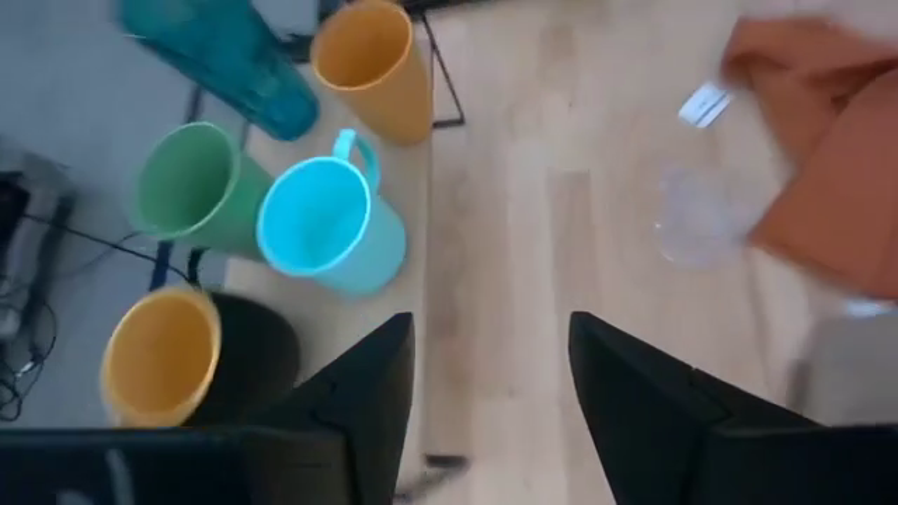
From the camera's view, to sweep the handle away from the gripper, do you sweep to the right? No.
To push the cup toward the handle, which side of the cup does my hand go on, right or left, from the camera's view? Left.
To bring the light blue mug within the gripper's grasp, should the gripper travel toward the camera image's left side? Yes.
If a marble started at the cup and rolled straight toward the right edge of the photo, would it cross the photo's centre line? Yes.
